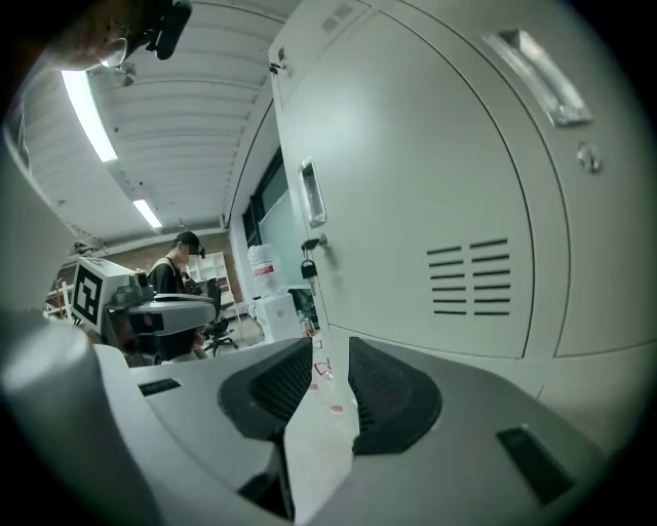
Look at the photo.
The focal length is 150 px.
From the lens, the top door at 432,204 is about 11.3 centimeters away.
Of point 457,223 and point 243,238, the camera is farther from point 243,238.
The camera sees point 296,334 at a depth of 133.6 centimeters.
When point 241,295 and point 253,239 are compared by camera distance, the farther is point 241,295.
